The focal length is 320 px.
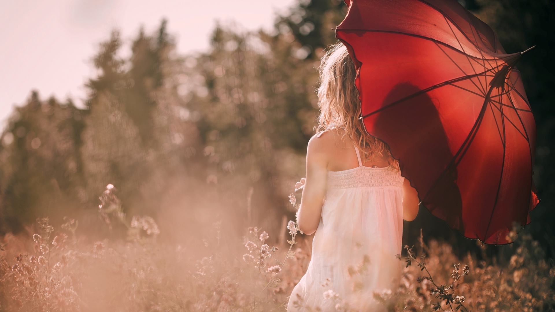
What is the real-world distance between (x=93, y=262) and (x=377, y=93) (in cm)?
284

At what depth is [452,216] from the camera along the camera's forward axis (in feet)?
5.82

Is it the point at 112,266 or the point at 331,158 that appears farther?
the point at 112,266

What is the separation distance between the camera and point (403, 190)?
6.16ft

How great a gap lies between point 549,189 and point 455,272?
15.1 ft

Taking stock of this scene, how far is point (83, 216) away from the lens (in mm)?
8914

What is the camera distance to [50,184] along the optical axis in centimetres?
1109

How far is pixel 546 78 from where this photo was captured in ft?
17.5

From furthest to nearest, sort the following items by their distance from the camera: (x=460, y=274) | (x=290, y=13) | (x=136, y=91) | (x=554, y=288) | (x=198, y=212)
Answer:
1. (x=290, y=13)
2. (x=136, y=91)
3. (x=198, y=212)
4. (x=460, y=274)
5. (x=554, y=288)

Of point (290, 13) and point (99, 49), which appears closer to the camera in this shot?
point (99, 49)

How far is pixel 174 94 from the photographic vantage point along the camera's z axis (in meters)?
12.7

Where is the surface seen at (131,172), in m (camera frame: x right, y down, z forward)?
(-4.33, 0.49, 9.59)

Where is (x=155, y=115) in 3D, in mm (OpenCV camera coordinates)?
(-4308, -1429, 11344)

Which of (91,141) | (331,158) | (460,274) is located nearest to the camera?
(331,158)

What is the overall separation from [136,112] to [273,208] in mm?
6228

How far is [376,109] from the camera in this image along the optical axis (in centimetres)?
155

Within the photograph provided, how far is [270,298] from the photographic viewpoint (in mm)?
2201

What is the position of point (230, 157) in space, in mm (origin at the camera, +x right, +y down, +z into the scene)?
(-1540, 33, 10500)

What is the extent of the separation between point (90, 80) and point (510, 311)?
1240 centimetres

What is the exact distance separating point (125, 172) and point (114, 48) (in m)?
4.38

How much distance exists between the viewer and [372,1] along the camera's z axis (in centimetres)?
172

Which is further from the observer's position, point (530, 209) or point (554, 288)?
point (554, 288)

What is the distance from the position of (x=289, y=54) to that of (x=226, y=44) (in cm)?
225
